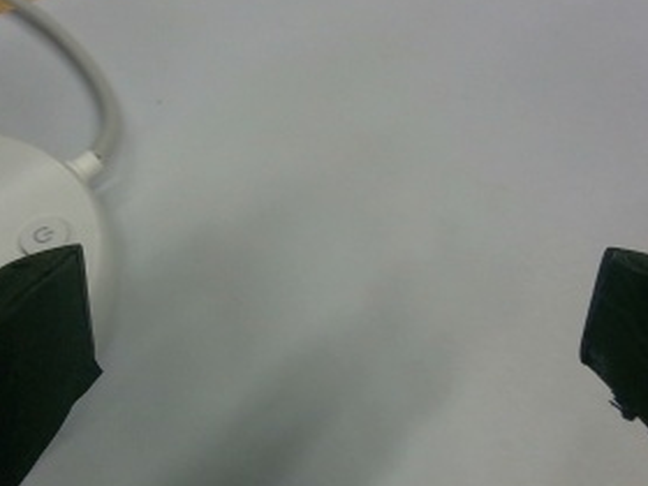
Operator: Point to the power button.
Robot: (40, 234)
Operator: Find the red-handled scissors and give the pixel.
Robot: not in this picture
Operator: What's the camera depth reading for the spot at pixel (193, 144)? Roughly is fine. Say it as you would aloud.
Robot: two hundred thirty millimetres
